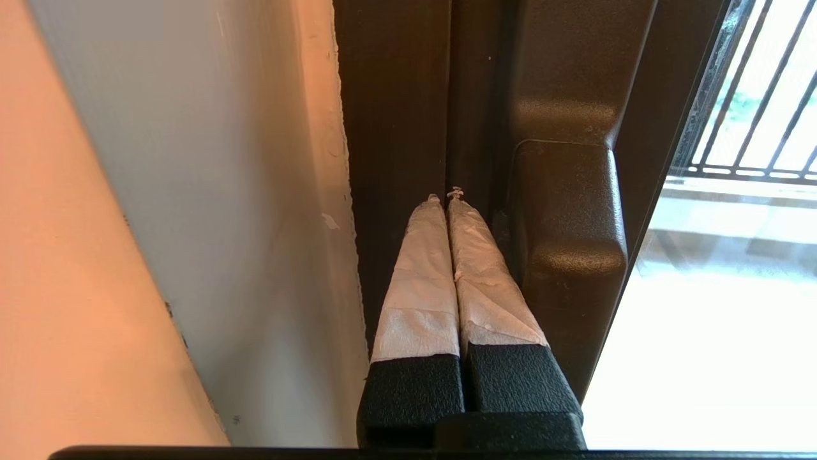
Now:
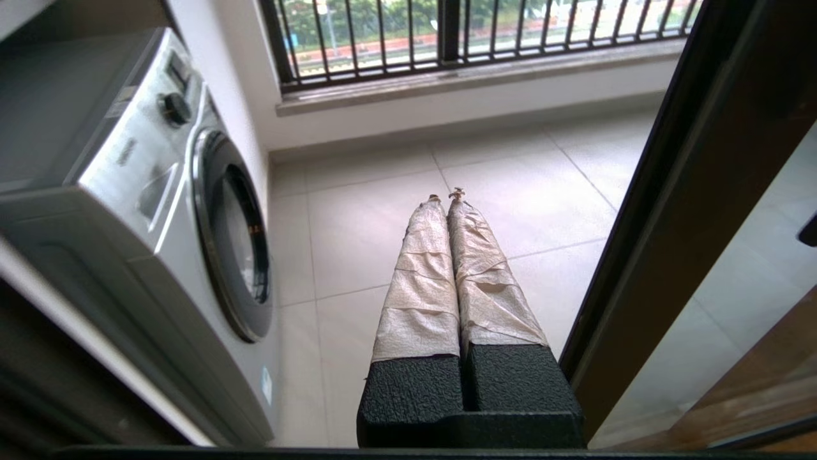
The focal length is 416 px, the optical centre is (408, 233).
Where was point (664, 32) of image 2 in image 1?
out of view
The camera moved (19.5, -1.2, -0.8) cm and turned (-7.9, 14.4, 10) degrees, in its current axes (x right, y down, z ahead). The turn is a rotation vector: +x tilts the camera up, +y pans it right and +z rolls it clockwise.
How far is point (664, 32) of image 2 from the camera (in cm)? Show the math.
Same point in image 1: out of view, so can't triangulate
Depth by eye ≈ 210.5 cm
